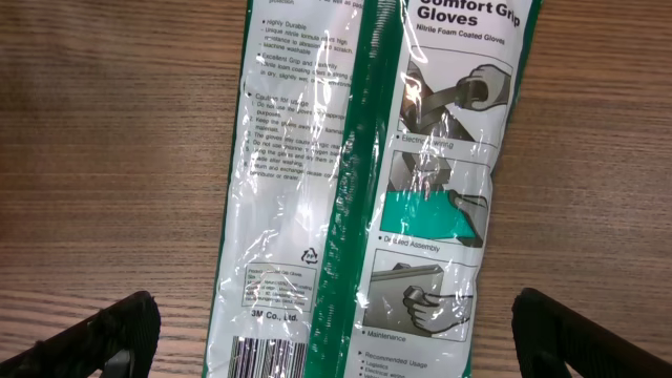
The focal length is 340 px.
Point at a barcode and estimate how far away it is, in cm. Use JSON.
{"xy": [265, 358], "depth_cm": 16.6}
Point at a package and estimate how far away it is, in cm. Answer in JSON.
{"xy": [370, 131], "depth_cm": 15.8}
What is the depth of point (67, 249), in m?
0.18
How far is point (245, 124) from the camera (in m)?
0.16
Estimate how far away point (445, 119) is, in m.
0.15
